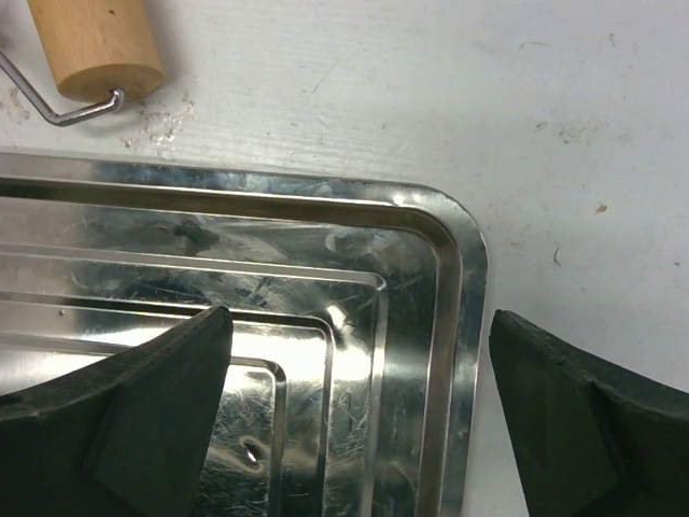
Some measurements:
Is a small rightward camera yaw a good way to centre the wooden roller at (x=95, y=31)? No
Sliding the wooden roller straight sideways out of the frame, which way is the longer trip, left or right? Right
